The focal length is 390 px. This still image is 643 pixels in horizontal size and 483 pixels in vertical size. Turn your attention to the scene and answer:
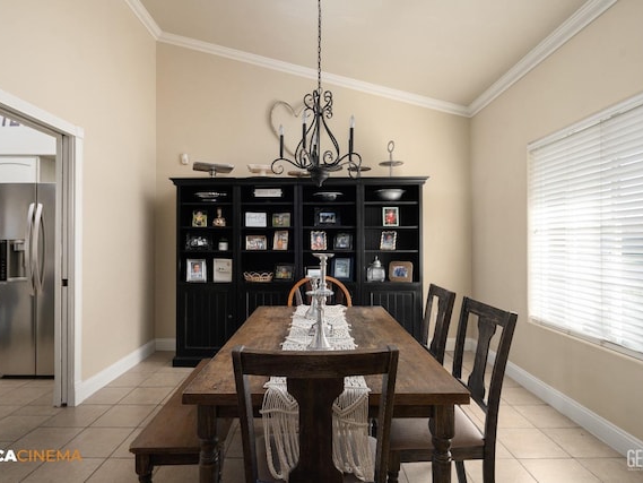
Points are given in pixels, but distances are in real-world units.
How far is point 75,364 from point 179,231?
1.60 meters

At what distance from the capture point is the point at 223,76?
4.55m

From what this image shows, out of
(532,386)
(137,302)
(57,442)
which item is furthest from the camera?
(137,302)

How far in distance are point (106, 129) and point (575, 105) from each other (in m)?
3.84

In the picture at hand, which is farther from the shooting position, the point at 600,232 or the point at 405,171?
the point at 405,171

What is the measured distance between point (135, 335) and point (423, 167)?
374 cm

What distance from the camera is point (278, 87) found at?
4576mm

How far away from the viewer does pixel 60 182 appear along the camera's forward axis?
298cm

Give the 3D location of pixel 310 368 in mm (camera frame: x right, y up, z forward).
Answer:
(-32, -345, 1055)

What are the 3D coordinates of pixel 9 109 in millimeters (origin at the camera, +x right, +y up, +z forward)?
(-1941, 822, 2350)

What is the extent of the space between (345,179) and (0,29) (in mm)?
2920

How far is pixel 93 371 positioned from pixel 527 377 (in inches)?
148

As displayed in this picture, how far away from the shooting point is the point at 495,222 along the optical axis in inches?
160

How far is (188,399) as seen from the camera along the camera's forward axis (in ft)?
4.29

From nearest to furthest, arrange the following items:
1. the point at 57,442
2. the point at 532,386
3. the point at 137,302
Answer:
the point at 57,442, the point at 532,386, the point at 137,302

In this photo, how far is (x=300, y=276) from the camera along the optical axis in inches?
162

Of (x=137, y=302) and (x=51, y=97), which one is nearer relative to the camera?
(x=51, y=97)

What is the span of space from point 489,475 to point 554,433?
4.36ft

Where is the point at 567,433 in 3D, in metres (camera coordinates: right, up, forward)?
(1.64, -1.28, 2.63)

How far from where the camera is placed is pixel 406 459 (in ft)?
5.27

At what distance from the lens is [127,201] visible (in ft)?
12.7

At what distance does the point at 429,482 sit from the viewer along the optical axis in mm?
2080
